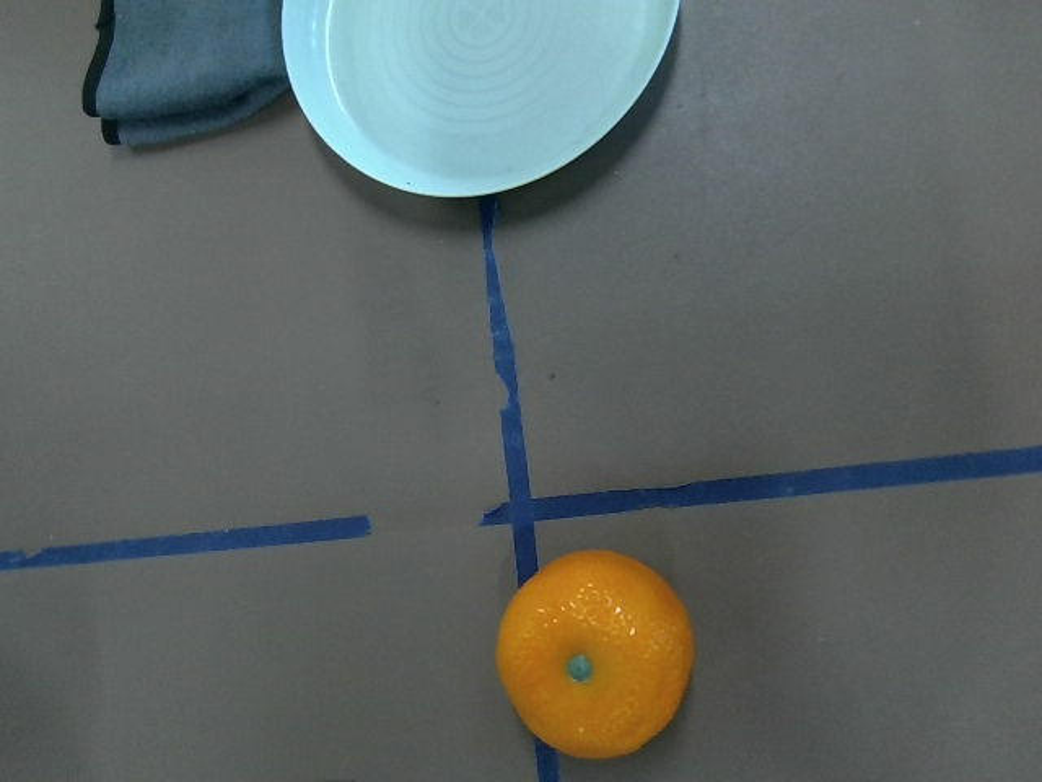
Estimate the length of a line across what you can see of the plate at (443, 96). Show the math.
Real size: about 15.7 cm
Edges: (298, 98), (635, 98)
Size in pixels = 635 - 298 = 337 px
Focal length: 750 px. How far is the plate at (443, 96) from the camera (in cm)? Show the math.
Distance from the camera = focal length * real size / size in pixels = 750 * 15.7 / 337 = 34.9 cm
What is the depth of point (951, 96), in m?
0.305
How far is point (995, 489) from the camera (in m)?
0.290
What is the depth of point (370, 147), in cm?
35.4
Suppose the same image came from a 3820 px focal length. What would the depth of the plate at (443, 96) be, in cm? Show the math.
Distance from the camera = focal length * real size / size in pixels = 3820 * 15.7 / 337 = 178.0 cm
